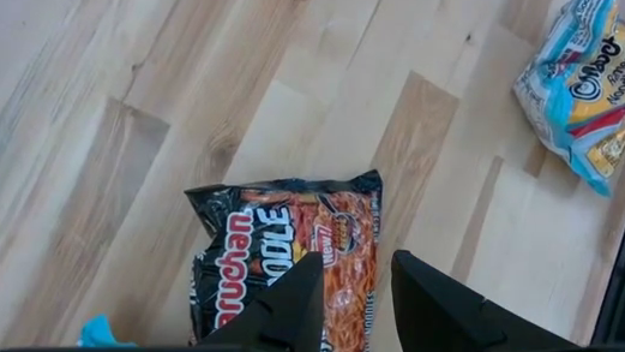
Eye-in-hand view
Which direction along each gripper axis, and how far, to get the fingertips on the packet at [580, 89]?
0.171m right, 0.038m up, 0.185m forward

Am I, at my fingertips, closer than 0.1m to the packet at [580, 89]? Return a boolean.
False

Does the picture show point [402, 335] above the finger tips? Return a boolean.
False

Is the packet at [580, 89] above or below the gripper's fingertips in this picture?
Above

